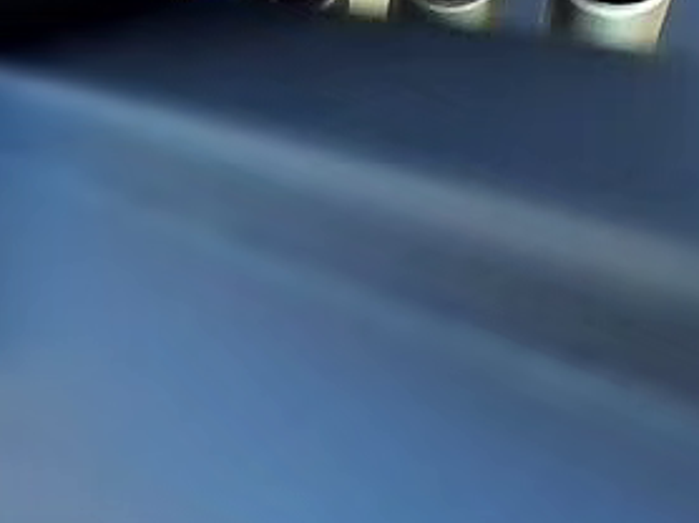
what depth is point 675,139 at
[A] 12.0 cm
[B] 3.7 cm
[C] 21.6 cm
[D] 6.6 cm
D
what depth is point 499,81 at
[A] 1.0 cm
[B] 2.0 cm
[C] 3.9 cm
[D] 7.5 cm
D
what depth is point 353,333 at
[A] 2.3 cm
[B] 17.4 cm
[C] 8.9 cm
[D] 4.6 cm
D
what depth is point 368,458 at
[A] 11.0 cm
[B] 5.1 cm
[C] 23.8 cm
B
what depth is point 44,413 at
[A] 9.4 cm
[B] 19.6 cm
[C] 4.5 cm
A
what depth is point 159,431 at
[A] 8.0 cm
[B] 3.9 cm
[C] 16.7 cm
A
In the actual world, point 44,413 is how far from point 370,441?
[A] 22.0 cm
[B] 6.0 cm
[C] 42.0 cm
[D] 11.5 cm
B
